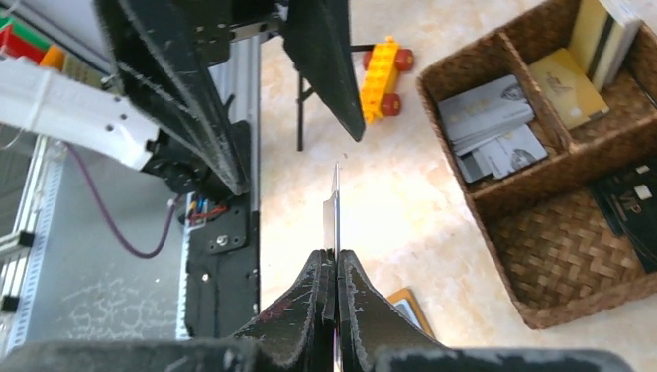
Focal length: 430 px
Operator: Please tell me whether point (563, 280) or point (411, 253) is farther from the camera.
Robot: point (411, 253)
Operator: Who's closer to the camera, point (418, 278) or point (418, 52)?
Robot: point (418, 278)
Operator: Please tell me the depth of point (192, 251) as seen from the camera. (in centimetres)
Robot: 60.1 centimeters
Operator: Find the distance between point (418, 52) and point (411, 253). (in centimetres)
Robot: 26.2 centimeters
Operator: Point (467, 103) — depth in centimetres?
Robot: 46.4 centimeters
Operator: Find the distance between point (504, 14) and the camera. (in centimetres)
Robot: 50.6 centimeters
